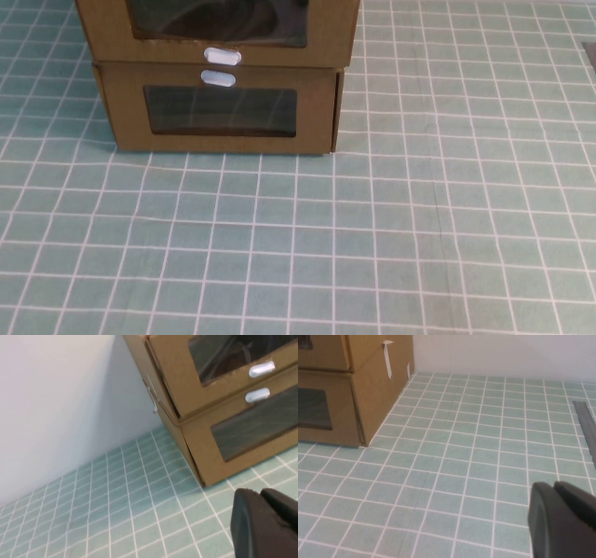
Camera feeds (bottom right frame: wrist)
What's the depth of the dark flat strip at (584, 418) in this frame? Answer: 603 millimeters
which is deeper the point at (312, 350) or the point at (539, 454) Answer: the point at (539, 454)
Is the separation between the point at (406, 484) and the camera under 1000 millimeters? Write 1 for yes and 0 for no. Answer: 1
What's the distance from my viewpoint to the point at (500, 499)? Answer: 426 millimeters
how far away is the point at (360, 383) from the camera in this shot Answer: 459 millimeters
